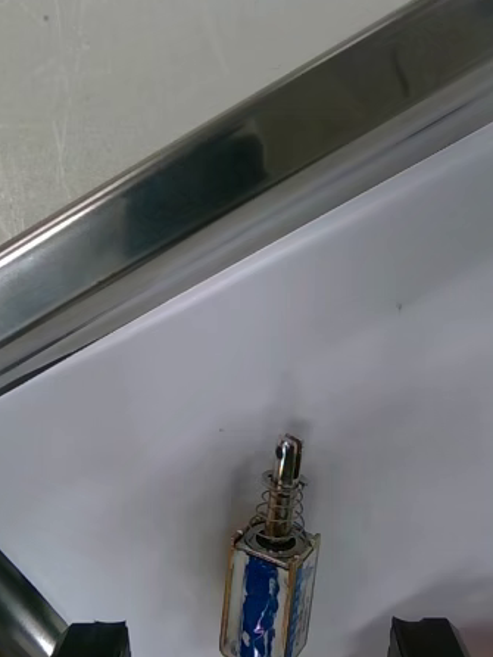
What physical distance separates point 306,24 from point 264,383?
0.070 m

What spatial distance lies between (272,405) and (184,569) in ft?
0.144

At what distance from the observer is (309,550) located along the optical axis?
120 millimetres

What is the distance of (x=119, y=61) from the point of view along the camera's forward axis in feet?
0.358

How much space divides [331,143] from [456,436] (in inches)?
3.01

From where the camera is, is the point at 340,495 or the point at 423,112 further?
the point at 340,495

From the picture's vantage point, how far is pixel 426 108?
0.089 meters

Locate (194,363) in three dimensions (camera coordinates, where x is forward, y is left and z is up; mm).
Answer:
(120, 11, -7)

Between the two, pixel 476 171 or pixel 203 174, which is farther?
pixel 476 171

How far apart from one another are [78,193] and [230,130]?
1.58 inches

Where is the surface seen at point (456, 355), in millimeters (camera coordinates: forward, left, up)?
(126, -46, -6)

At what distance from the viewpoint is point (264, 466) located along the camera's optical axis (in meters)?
0.127

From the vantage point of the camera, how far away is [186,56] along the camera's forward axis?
110 millimetres

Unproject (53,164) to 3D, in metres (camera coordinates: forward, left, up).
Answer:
(0.112, 0.036, 0.031)

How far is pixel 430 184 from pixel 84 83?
2.72 inches

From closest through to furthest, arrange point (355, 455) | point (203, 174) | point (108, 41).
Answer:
point (203, 174), point (108, 41), point (355, 455)

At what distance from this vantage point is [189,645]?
134 millimetres

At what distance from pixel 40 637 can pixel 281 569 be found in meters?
0.060

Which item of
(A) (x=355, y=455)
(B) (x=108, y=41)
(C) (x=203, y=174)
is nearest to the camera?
(C) (x=203, y=174)

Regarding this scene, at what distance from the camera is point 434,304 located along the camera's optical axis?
123mm

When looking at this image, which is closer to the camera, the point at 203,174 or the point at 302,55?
the point at 203,174

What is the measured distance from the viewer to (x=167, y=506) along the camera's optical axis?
12.6cm

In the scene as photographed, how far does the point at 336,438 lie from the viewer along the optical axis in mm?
127
